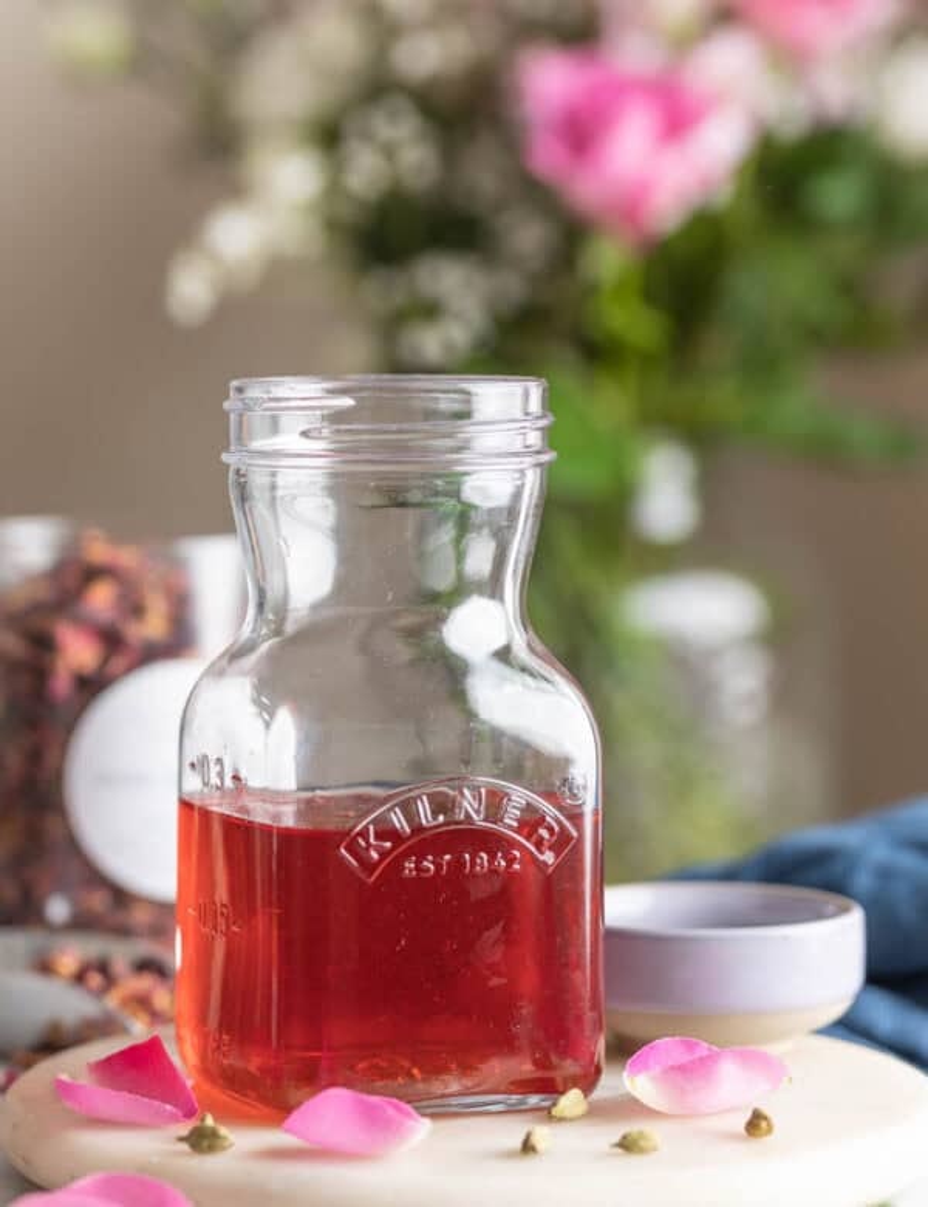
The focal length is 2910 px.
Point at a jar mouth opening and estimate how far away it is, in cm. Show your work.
Location: (388, 418)
Edges: (231, 418), (549, 418)
Size in pixels = 549 - 231 = 318 px
Real size ~ 6.3 cm
Depth = focal length * real size / size in pixels = 2910 * 6.3 / 318 = 57.7 cm
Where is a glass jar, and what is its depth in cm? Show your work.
Location: (387, 766)
Edges: (387, 376), (393, 1094)
Size in pixels = sqrt((393 - 387)**2 + (1094 - 376)**2) = 718 px
Real size ~ 13.9 cm
Depth = focal length * real size / size in pixels = 2910 * 13.9 / 718 = 56.3 cm
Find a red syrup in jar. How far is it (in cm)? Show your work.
Location: (390, 946)
Edges: (180, 943), (597, 949)
Size in pixels = sqrt((597 - 180)**2 + (949 - 943)**2) = 417 px
Real size ~ 8.0 cm
Depth = focal length * real size / size in pixels = 2910 * 8.0 / 417 = 55.8 cm
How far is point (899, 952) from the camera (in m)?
0.704
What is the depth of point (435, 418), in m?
0.575
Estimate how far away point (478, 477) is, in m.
0.580
